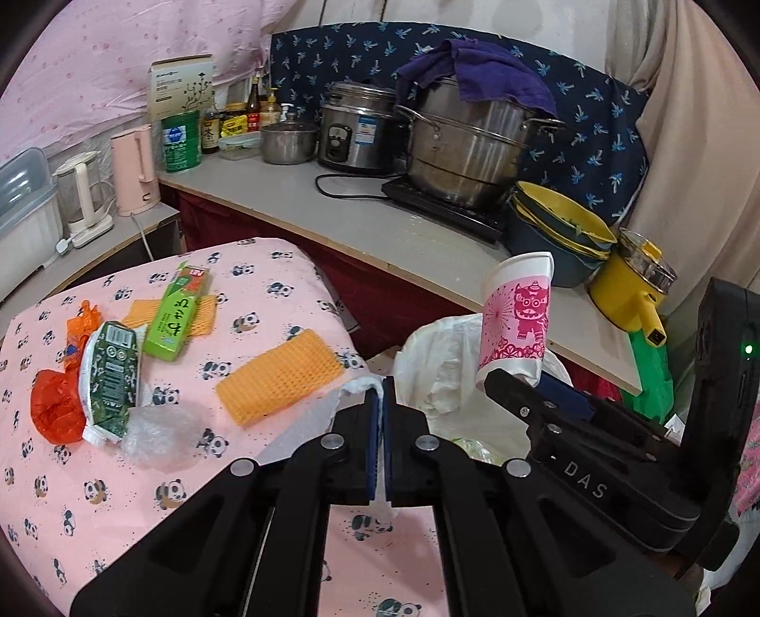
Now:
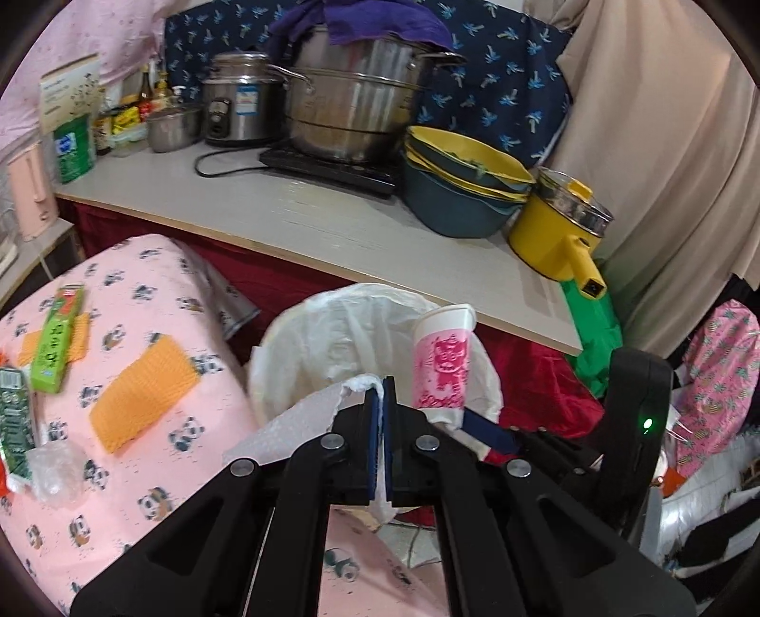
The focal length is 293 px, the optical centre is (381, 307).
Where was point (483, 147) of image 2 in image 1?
[575, 206]
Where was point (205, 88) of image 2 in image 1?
[323, 111]
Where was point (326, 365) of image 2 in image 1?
[433, 380]
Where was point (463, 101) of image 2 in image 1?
[555, 157]
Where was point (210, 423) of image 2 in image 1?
hidden
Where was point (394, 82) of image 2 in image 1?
[506, 140]
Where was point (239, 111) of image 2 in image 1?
[357, 140]
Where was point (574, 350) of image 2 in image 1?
[635, 390]
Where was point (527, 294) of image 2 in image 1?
[603, 339]
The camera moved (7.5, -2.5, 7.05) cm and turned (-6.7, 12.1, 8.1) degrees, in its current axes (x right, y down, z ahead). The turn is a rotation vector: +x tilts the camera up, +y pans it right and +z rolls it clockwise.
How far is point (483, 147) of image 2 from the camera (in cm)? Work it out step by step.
Same point in image 1: (575, 206)
Lens distortion: too large to triangulate
Depth by eye ≈ 50.8 cm
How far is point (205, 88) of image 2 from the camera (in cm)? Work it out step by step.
Same point in image 1: (323, 111)
Lens distortion: too large to triangulate
Depth by eye ≈ 47.4 cm
